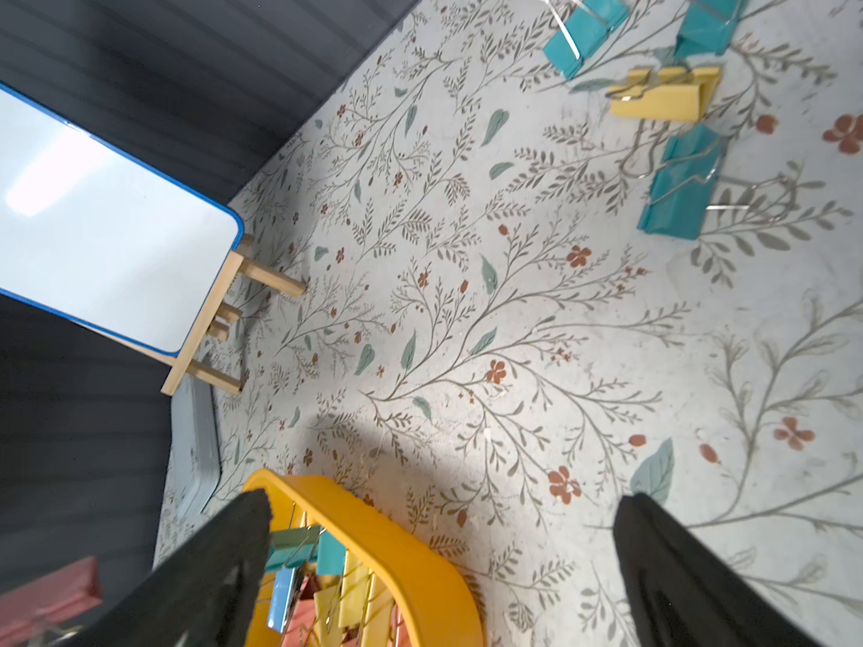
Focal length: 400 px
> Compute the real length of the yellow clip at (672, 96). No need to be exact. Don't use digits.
fifty-five millimetres
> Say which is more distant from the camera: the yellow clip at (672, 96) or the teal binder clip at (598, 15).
the teal binder clip
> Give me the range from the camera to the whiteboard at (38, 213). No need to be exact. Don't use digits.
three hundred eighty-four millimetres
